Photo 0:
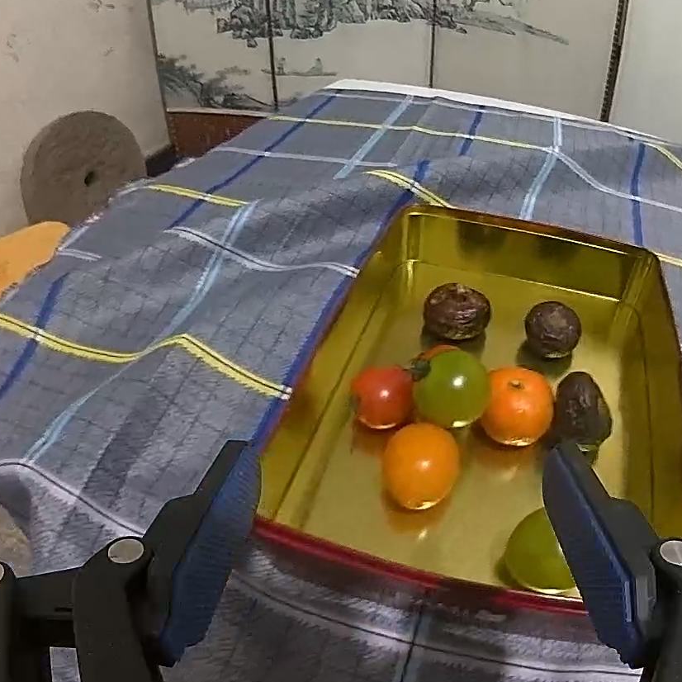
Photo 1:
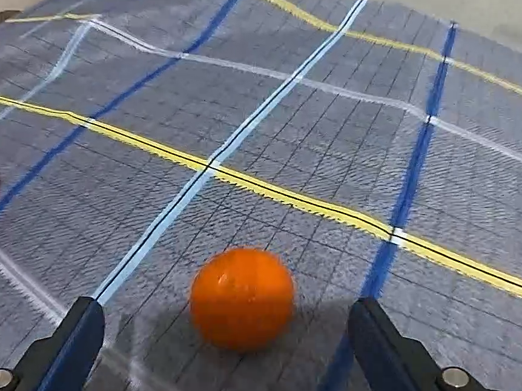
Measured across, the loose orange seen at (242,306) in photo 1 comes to 1.5 in.
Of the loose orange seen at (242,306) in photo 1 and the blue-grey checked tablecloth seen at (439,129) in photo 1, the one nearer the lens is the loose orange.
